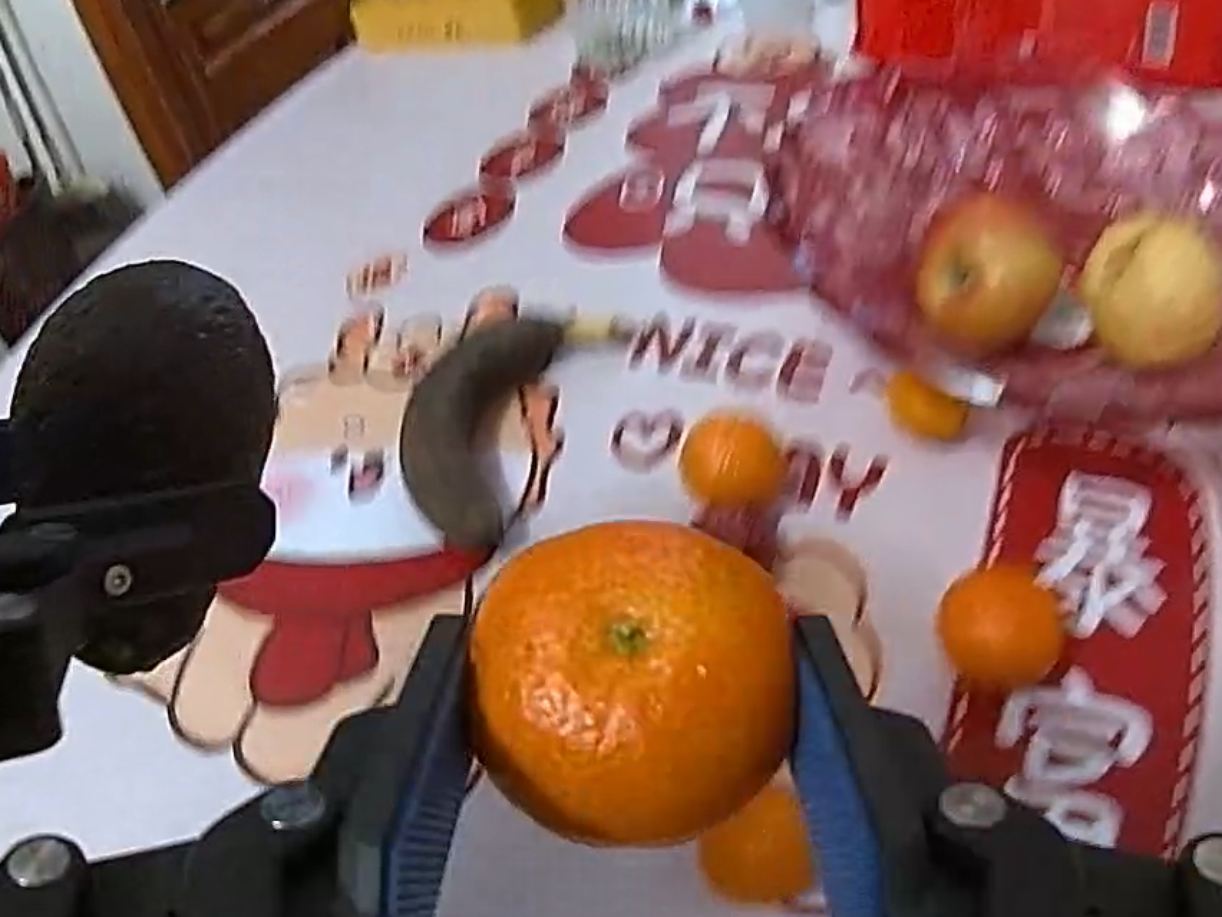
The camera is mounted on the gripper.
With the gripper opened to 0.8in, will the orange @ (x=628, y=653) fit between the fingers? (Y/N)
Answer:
N
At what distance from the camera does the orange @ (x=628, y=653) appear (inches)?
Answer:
3.9in
